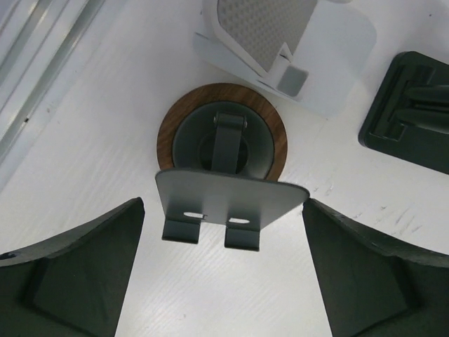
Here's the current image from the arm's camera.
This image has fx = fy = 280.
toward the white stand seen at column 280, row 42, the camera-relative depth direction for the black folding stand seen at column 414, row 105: closer
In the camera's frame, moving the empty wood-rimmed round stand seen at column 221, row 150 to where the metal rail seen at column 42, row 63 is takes 12.2 cm left, 6.0 cm up and 1.1 cm forward.
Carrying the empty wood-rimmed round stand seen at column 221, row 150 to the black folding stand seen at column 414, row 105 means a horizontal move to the right in the frame.
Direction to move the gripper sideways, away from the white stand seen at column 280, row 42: left.
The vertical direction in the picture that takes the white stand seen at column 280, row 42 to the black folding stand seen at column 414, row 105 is down.
